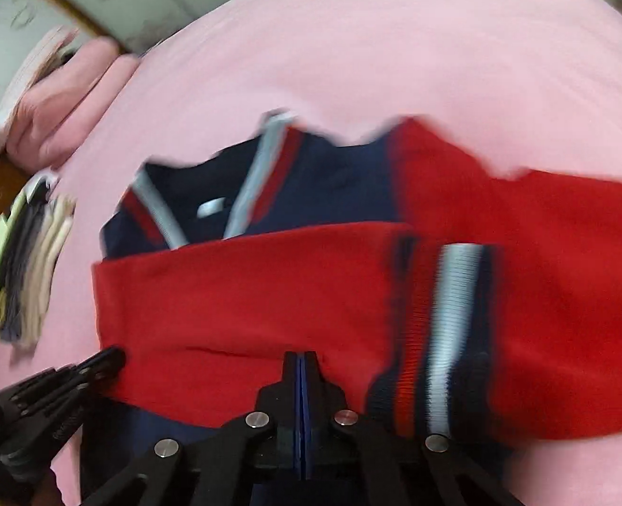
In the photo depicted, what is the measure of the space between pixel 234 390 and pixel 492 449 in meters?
0.12

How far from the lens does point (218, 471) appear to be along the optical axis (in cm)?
5.4

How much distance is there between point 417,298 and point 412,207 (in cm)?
4.5

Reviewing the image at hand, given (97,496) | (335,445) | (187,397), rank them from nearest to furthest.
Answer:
(97,496) → (335,445) → (187,397)

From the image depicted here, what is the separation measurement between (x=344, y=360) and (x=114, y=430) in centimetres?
17.4

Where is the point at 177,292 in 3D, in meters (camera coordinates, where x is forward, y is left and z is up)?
(0.158, 0.078, -0.022)

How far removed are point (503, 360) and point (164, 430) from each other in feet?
0.56

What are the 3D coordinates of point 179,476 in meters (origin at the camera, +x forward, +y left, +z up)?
(0.054, 0.034, -0.057)

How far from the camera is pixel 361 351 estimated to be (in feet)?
0.36

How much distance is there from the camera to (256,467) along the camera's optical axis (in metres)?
0.06

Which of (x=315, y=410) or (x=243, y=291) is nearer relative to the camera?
(x=315, y=410)

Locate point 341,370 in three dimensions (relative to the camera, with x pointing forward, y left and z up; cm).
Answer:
(10.9, -1.2, -4.6)

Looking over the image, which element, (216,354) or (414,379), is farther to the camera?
(216,354)

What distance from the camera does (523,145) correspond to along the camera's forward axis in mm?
122

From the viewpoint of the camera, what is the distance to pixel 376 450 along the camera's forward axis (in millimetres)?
62

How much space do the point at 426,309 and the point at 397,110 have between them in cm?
12.7

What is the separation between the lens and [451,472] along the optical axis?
5.3 cm

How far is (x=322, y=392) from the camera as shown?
8.9cm

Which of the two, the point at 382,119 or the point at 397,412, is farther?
the point at 382,119

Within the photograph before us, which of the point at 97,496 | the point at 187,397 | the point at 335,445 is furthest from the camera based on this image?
the point at 187,397

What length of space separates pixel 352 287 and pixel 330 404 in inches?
2.01

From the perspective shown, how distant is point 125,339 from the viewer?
16.7 cm

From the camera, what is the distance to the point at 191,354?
0.462 ft
